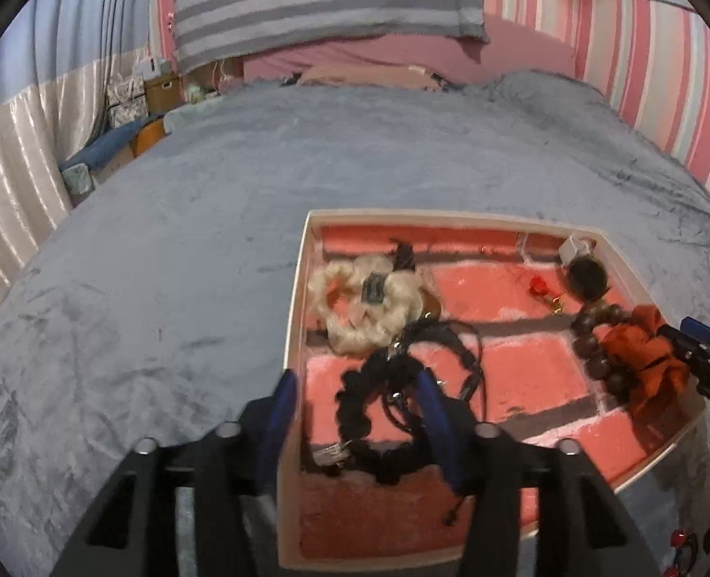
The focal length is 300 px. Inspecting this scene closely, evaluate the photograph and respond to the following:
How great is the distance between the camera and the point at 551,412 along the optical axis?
0.477 ft

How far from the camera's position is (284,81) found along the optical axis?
1.178 meters

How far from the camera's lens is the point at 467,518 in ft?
0.352

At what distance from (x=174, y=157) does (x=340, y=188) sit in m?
0.392

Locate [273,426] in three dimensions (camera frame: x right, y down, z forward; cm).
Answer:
(-2.6, 4.4, 8.4)

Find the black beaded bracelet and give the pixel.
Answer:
(370, 427)

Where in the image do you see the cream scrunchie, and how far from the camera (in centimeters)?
(355,312), 17.9 centimeters

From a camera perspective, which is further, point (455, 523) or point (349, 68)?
point (349, 68)

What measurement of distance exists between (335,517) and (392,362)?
0.281ft

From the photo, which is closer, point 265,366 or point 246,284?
point 265,366

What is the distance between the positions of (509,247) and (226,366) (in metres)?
0.268

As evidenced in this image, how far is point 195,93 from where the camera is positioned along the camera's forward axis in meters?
1.345

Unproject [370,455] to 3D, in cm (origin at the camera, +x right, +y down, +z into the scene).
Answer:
(0.7, 8.2, 12.9)

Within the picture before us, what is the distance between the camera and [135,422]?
0.134 metres

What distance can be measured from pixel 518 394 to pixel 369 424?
3.85 inches

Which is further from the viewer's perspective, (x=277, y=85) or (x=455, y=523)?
(x=277, y=85)

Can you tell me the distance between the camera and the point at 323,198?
322mm

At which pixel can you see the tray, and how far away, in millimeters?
(293, 327), 154 millimeters

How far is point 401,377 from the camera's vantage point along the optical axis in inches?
5.75

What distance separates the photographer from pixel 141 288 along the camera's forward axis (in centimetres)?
21.7
